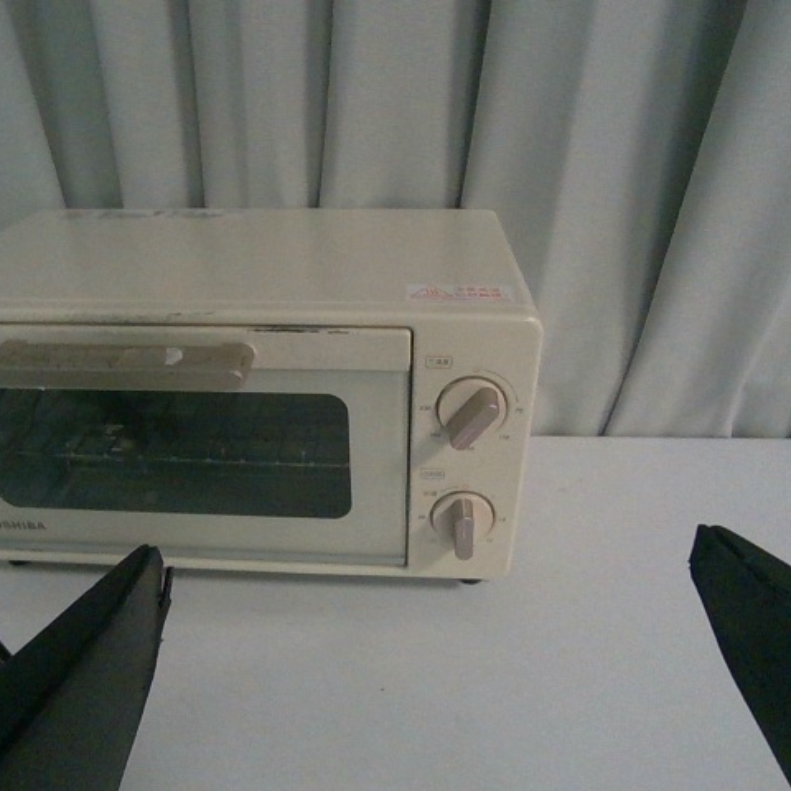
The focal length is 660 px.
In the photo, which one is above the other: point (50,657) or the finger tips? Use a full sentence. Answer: The finger tips appear above point (50,657) in the photo.
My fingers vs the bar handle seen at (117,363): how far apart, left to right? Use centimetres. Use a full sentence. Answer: The lateral move that lines the hand up with the bar handle seen at (117,363) is 12.0 centimetres to the left.
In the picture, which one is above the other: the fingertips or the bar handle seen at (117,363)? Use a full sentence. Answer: The bar handle seen at (117,363) appears above the fingertips in the picture.
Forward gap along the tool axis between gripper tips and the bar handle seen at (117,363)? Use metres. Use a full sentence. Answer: The forward distance from the fingertips along the approach axis to the bar handle seen at (117,363) is 0.208 metres.
